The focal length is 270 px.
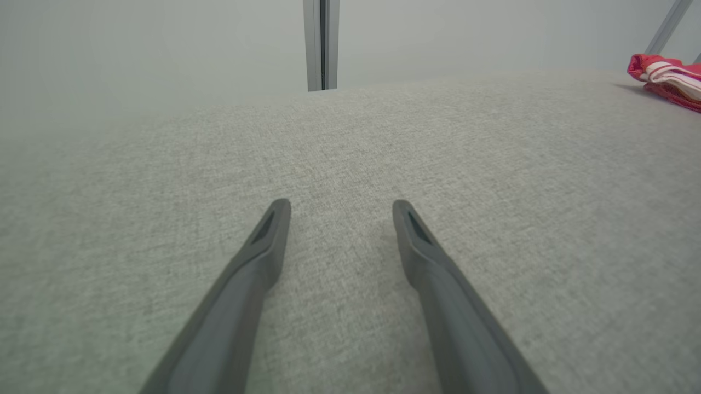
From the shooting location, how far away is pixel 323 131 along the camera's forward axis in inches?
6.80

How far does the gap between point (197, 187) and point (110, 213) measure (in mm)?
36

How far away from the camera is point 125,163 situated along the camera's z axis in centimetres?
14.5

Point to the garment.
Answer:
(668, 76)

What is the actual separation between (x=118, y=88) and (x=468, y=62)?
712 mm

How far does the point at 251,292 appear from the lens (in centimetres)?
7.0

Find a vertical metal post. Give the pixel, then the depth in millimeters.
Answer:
[321, 44], 518 millimeters

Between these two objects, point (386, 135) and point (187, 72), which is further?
point (187, 72)

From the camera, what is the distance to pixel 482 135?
0.566 feet

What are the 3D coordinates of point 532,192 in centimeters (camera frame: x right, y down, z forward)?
(8.9, 0.2, 13.0)

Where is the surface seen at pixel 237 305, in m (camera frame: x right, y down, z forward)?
(-0.028, 0.029, 0.065)

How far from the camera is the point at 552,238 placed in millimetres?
108

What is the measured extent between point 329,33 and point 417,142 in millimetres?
435

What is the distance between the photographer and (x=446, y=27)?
1.855 feet

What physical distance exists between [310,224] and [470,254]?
0.064 metres

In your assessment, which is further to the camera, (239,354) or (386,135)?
(386,135)

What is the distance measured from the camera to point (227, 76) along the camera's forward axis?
0.476m

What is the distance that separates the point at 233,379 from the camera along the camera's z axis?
0.189 feet

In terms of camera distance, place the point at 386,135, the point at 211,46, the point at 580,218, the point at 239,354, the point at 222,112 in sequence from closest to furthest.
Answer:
the point at 239,354, the point at 580,218, the point at 386,135, the point at 222,112, the point at 211,46
